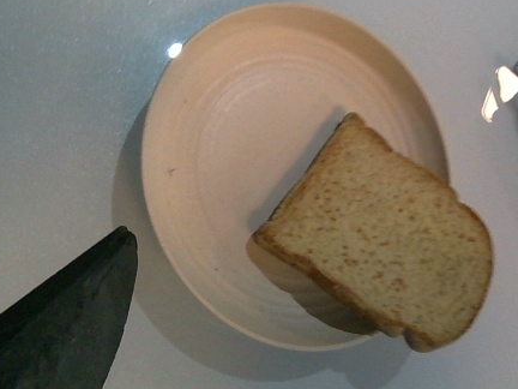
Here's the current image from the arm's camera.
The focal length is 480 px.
dist the bread located at (384, 237) to the plate located at (229, 118)? Report lengths in metres. Just the number.
Answer: 0.127
For my lab report, what is the width of the bread? Report lengths in metres. Just the number.
Answer: 0.137
Estimate the distance from the camera to the bread. Report lengths in metres. Just the number.
Answer: 0.304
